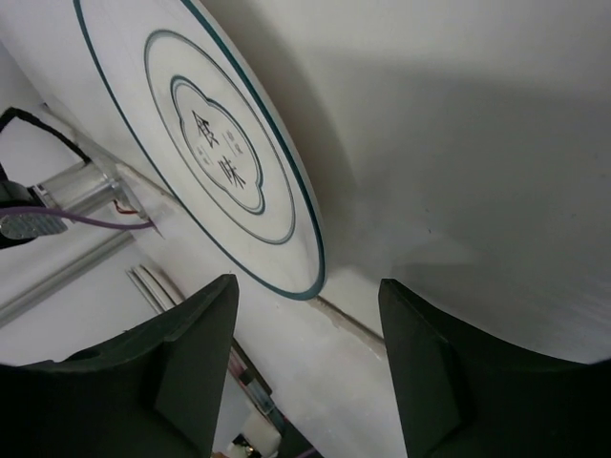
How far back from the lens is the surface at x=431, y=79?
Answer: 84 mm.
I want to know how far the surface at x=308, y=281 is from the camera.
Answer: 194 mm.
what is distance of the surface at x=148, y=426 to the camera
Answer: 71 mm.
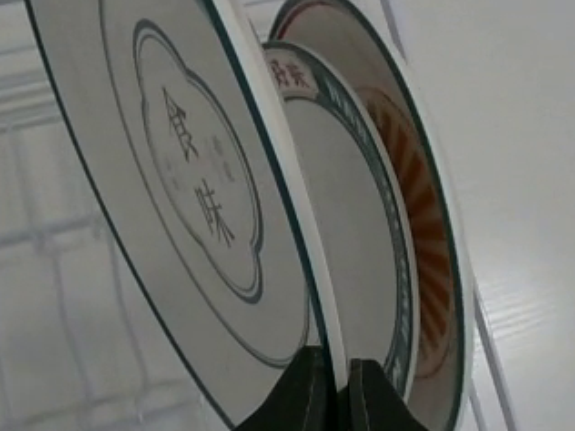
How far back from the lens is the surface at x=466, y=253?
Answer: 212 mm.
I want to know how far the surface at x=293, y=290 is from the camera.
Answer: 170 mm.
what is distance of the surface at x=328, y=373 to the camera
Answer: 133 mm.
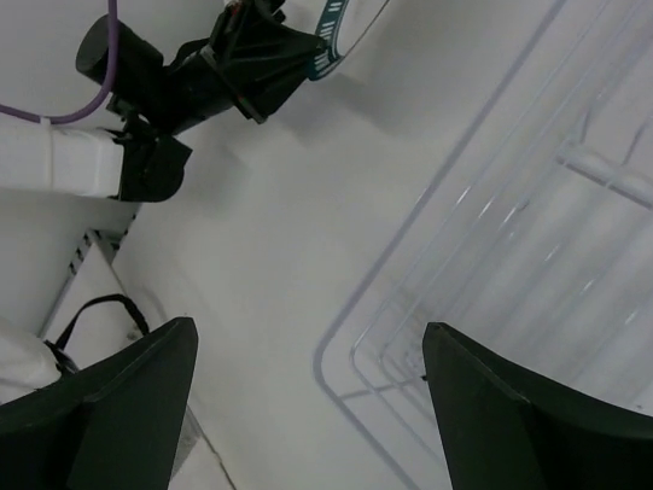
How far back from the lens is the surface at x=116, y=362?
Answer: 105 mm.
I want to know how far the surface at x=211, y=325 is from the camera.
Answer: 548 mm.
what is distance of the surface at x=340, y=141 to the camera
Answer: 483 mm.
